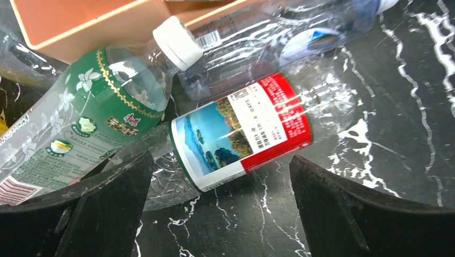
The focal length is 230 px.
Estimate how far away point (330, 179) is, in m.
0.098
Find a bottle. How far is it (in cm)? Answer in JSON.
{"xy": [101, 106], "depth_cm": 13.3}
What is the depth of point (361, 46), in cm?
21.1
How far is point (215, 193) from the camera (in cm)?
21.7
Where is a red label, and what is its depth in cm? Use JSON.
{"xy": [285, 99], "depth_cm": 15.3}
